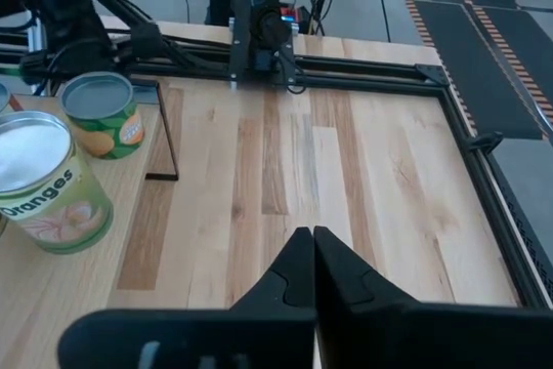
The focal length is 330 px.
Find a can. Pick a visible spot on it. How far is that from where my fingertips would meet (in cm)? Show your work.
Where the fingertips would meet: pixel (305, 244), depth ≈ 10.9 cm
Can: pixel (18, 162), depth ≈ 21.7 cm
Ahead = object depth − fingertip depth = 21.7 − 10.9 = 10.8 cm
Right of the fingertips ≈ -17.9 cm
Down from the fingertips ≈ -3.5 cm
Straight-line distance = √(ahead² + right² + down²) = √(10.8² + (-17.9)² + (-3.5)²) = 21.2 cm
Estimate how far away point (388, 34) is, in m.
2.525
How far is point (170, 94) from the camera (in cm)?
61.4
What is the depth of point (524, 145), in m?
1.985
